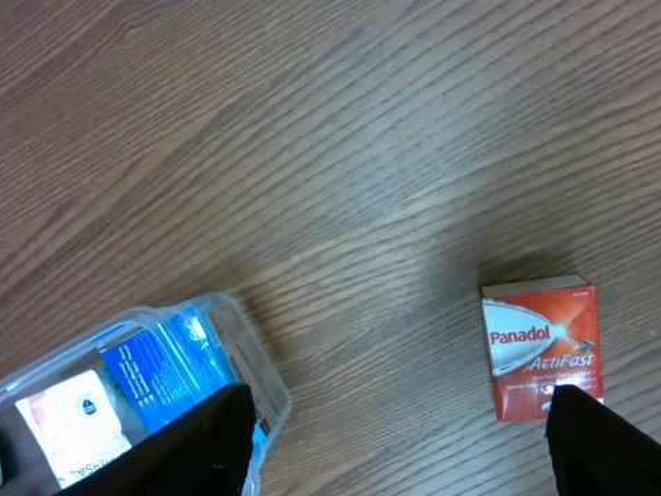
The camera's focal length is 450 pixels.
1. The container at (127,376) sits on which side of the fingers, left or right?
left
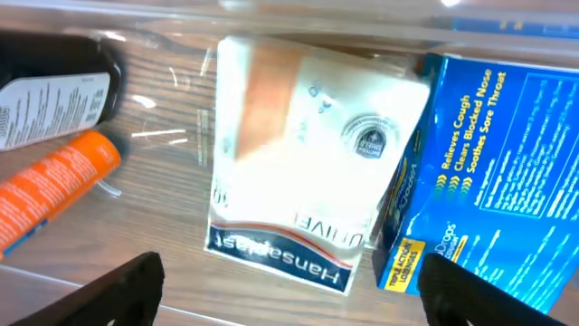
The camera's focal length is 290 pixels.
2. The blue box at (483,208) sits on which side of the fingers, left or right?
right
